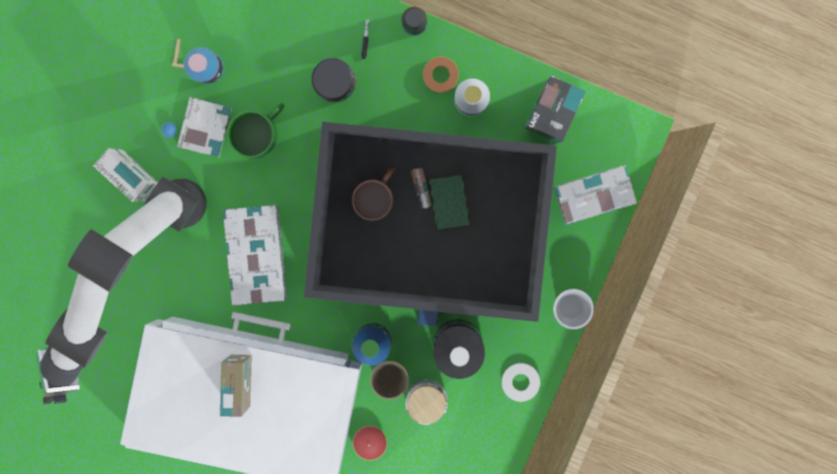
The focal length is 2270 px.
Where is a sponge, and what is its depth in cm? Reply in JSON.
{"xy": [449, 201], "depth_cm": 403.4}
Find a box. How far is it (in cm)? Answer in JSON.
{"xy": [594, 195], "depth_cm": 398.2}
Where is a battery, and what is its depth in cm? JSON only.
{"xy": [420, 188], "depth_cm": 404.6}
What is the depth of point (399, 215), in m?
4.07
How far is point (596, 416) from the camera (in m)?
3.88
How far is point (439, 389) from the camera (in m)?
3.98
